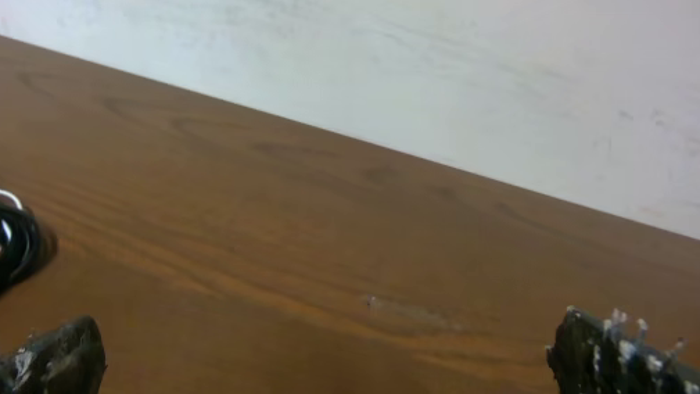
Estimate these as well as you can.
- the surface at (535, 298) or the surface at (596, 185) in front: the surface at (535, 298)
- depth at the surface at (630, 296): 0.463 meters
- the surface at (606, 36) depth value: 0.527 meters
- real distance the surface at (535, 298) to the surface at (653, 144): 0.312 meters
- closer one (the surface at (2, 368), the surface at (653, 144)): the surface at (2, 368)
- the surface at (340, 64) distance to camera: 0.563 meters
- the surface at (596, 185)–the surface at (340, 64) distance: 0.373 meters
